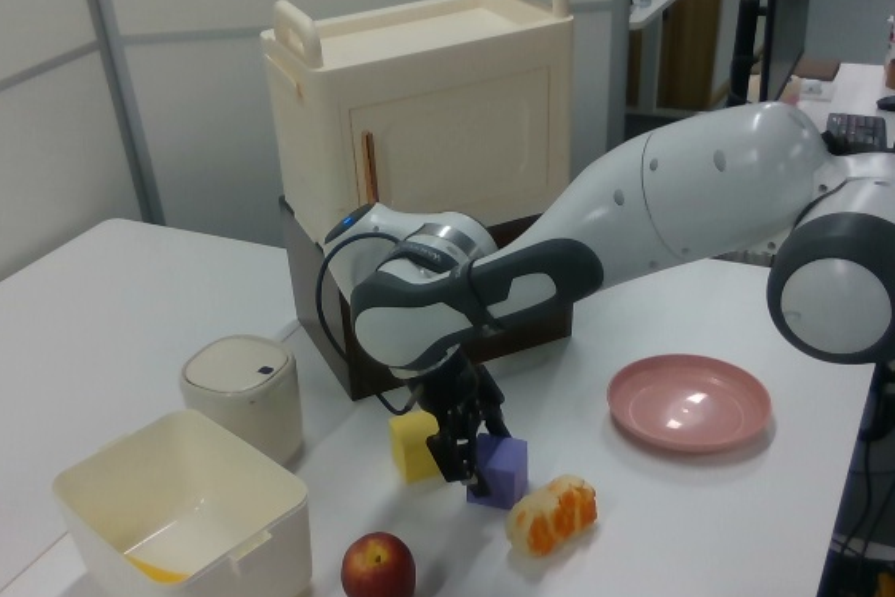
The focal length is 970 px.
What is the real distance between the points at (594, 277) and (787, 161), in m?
0.165
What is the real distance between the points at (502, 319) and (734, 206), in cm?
21.0
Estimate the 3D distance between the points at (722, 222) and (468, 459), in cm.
44.0
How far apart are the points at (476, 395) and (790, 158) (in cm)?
49.8
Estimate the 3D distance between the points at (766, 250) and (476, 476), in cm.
44.4
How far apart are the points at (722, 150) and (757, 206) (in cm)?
4.7
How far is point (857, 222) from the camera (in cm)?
63.0
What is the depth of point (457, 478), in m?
1.049
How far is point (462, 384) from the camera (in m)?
1.042
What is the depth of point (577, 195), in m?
0.777
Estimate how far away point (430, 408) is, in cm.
105.4
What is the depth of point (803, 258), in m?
0.637
